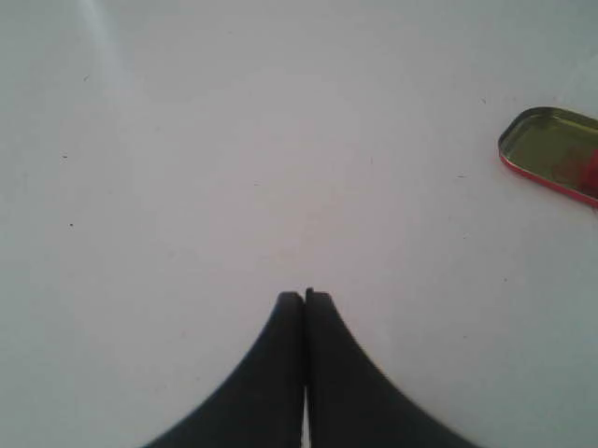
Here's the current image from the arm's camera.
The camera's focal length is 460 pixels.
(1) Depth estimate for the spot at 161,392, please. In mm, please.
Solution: ~226mm
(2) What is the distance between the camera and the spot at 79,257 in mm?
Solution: ~289mm
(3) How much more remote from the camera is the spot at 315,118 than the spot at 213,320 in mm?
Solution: ~130mm
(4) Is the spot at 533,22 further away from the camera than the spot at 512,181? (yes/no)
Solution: yes
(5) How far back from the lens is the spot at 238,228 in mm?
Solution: ~299mm
